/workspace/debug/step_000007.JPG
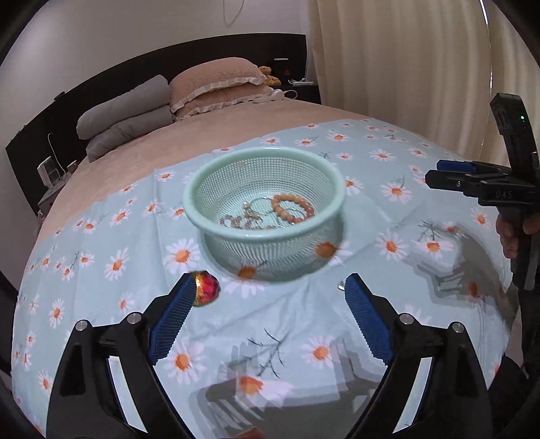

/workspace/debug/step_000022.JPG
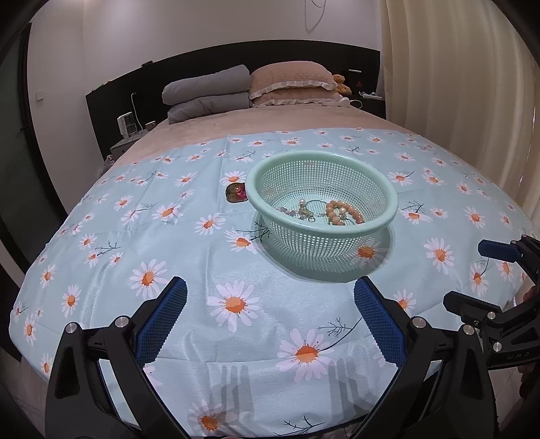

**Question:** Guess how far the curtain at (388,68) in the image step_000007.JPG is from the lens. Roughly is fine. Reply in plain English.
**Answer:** Its depth is about 88 cm.

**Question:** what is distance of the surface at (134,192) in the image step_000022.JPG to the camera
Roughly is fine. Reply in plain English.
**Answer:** 46 cm, roughly.

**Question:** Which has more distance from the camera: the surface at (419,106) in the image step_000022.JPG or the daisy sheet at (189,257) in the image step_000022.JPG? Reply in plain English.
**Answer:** I think the surface at (419,106) in the image step_000022.JPG.

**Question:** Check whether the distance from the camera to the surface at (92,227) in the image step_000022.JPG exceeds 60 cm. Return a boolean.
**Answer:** False

